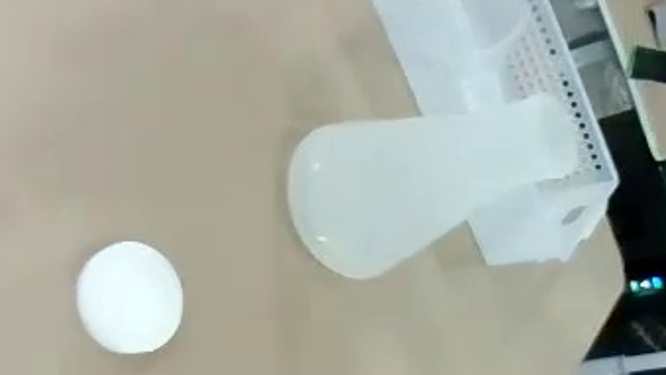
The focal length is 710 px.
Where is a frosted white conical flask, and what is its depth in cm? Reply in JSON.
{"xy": [378, 187], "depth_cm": 42.5}
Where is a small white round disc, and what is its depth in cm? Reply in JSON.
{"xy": [128, 283], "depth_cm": 31.6}
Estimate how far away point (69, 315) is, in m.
0.295
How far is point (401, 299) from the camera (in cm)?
50.6
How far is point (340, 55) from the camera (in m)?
0.510
